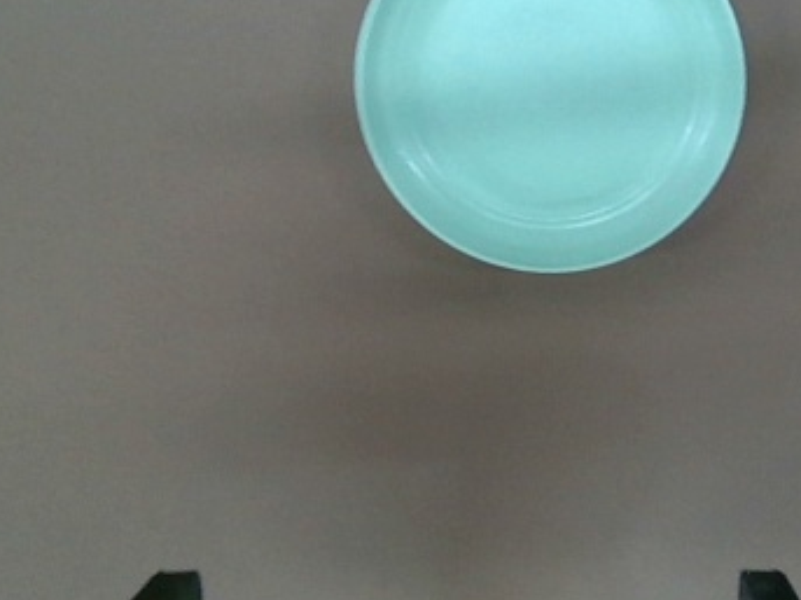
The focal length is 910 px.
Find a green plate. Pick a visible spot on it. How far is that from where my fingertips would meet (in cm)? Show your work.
Where the fingertips would meet: at (473, 590), depth ≈ 16.4 cm
Green plate: at (552, 61), depth ≈ 47.5 cm
Forward = object depth − fingertip depth = 47.5 − 16.4 = 31.1 cm
Right of the fingertips ≈ 2.2 cm
Down from the fingertips ≈ -16.0 cm
Straight-line distance = √(forward² + right² + down²) = √(31.1² + 2.2² + (-16.0)²) = 35.0 cm
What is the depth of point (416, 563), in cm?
59.9
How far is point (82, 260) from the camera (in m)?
0.52
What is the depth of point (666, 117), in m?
0.48
